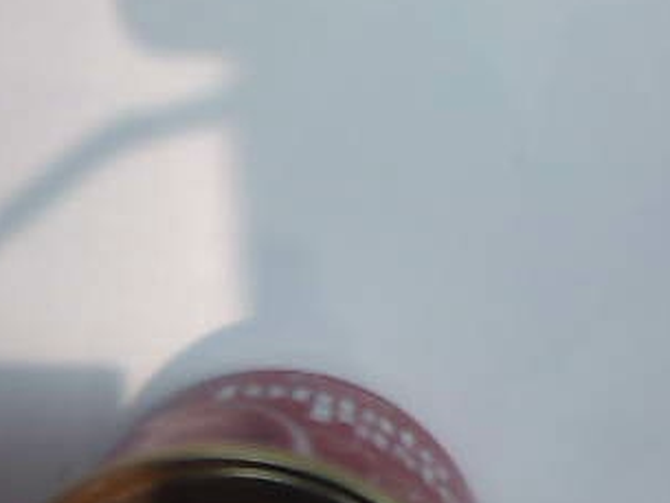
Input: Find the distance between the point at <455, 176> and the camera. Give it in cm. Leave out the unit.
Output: 12.5
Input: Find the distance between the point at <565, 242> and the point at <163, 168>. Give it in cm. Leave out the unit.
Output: 5.2
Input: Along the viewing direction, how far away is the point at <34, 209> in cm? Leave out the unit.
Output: 12.9
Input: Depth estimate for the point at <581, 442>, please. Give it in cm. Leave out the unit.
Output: 12.8
